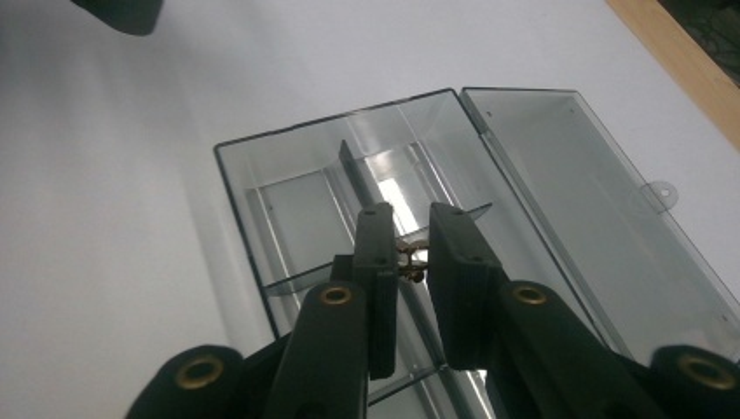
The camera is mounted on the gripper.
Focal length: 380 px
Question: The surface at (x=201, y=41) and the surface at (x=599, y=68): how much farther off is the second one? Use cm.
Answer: 5.6 cm.

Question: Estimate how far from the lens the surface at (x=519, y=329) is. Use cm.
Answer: 6.1 cm.

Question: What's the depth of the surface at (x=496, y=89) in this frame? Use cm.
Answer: 26.4 cm.

